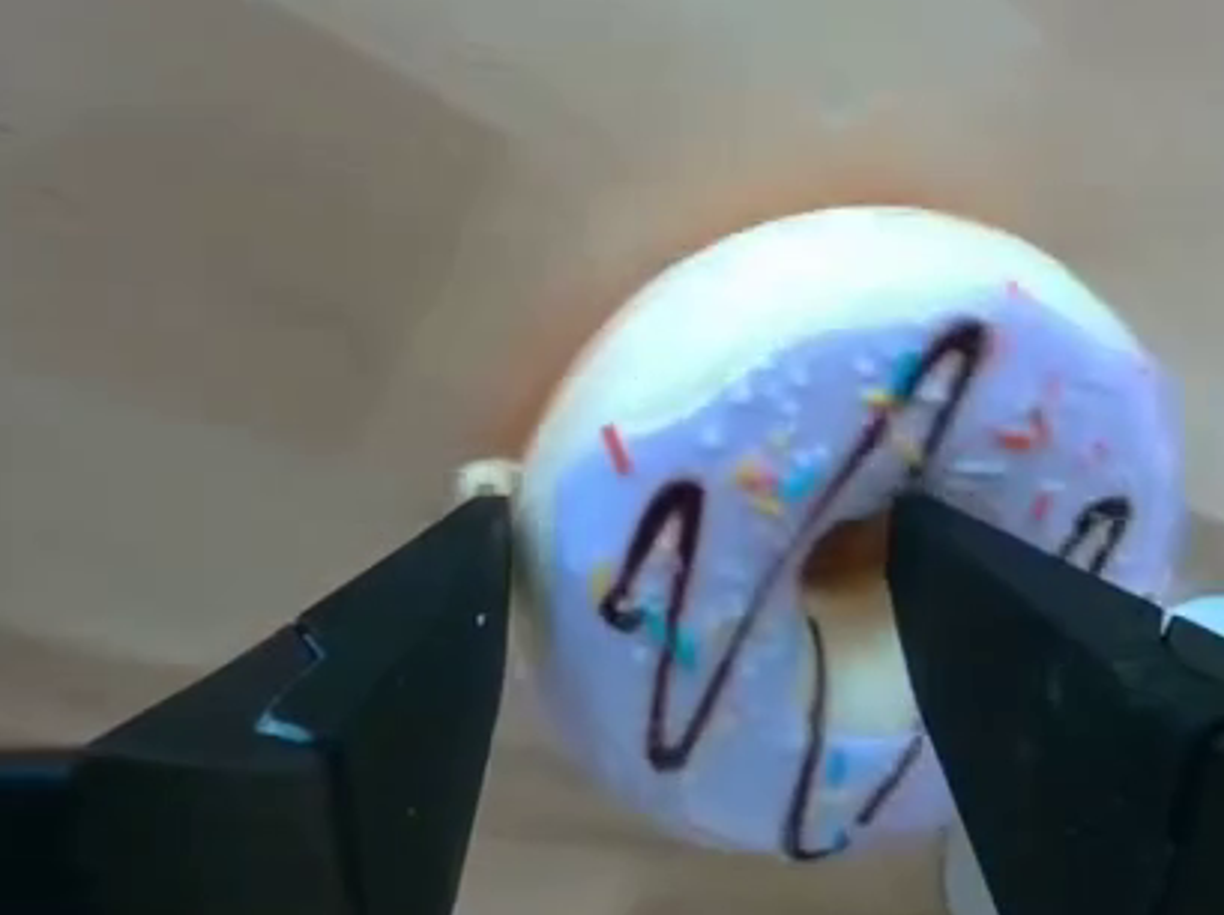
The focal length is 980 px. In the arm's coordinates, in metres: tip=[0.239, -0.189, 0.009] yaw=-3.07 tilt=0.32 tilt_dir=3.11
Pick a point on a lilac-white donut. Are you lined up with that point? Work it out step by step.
Lilac-white donut: at (869, 354)
Going straight down, the gripper lands at: (725, 556)
Error right in the picture ≈ 0.012 m
Error up in the picture ≈ 0.025 m
Picture right, in the arm's axes = (cos(yaw), sin(yaw)) = (cos(-3.07), sin(-3.07)) = (-0.997, -0.072)
Picture up, in the arm's axes = (-sin(yaw), cos(yaw)) = (0.072, -0.997)
Move = error right × picture right + error up × picture up = 0.012 × (-0.997, -0.072) + 0.025 × (0.072, -0.997) = (-0.010, -0.026) m
New position = tip + move = (0.239, -0.189) + (-0.010, -0.026) = (0.229, -0.215) m
Length of the move = √((-0.010)² + (-0.026)²) = 0.028 m
Lined up (within 0.02 m)? 0.028 ≥ 0.02, so no
